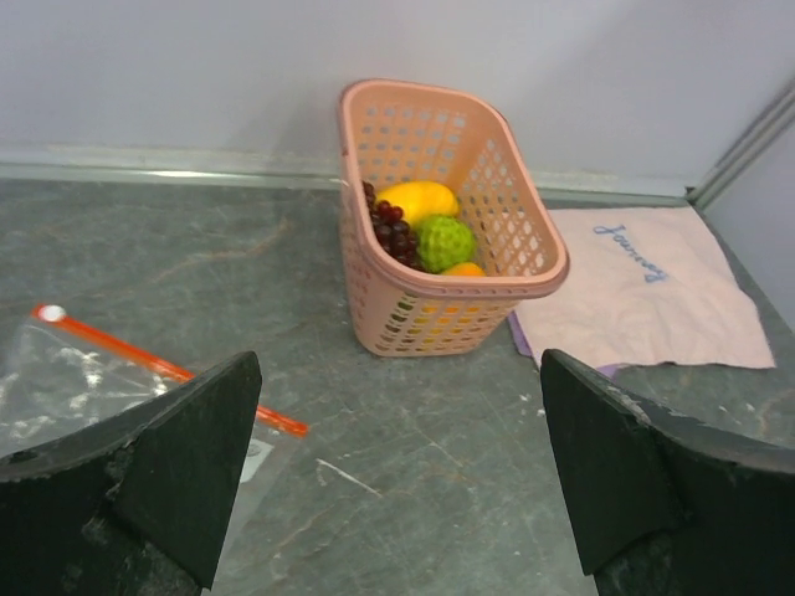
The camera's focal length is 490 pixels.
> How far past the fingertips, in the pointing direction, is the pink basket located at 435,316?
0.193 m from the fingertips.
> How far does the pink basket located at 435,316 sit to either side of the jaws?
0.032 m right, roughly.
